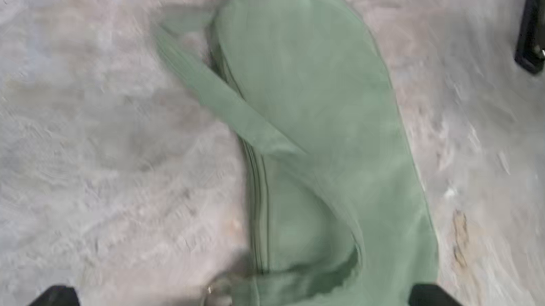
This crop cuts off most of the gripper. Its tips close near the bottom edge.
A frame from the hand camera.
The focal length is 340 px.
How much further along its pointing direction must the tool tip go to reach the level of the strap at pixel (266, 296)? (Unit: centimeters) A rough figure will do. About 10 cm along the axis.
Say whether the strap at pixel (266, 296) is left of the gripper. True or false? False
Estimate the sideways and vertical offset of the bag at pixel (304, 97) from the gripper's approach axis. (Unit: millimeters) It's 55 mm to the right and 43 mm down in the gripper's frame.
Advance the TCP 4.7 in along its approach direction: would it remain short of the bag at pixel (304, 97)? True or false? True
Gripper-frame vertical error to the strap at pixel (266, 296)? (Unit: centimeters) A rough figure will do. It's 13 cm down.
